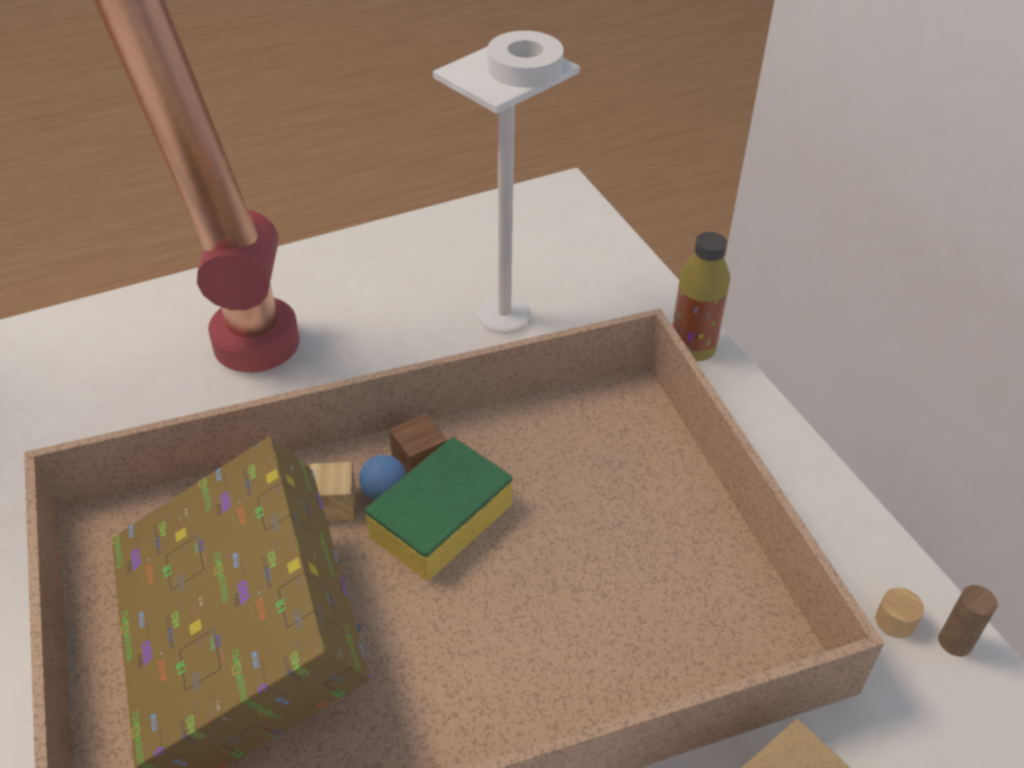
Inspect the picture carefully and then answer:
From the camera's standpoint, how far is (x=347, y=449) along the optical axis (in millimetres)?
1026

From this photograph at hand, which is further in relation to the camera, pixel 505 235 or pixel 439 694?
pixel 505 235

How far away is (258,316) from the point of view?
1074 mm

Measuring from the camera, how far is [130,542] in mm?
871

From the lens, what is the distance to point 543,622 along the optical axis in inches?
35.19

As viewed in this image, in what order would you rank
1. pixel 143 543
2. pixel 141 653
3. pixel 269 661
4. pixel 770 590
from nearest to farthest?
pixel 269 661
pixel 141 653
pixel 143 543
pixel 770 590

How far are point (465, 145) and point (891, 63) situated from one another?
2.000 metres

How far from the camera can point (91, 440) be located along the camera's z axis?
93.4cm

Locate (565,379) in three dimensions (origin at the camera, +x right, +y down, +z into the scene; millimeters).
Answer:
(54, -5, 1081)

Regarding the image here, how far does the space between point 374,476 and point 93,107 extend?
2.684m

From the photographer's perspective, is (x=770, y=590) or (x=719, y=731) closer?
(x=719, y=731)

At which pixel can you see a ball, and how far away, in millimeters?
[380,475], 953 millimeters

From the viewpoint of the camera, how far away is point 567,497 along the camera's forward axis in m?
0.988

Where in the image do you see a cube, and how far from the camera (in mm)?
(336, 489), 943 mm

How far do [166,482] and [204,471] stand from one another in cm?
3.5

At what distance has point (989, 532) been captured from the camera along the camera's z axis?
1281 millimetres

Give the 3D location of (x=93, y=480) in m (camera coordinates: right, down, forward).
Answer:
(-0.375, 0.086, 0.963)

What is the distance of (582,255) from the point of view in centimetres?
124.5

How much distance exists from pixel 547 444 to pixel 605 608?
0.189 m
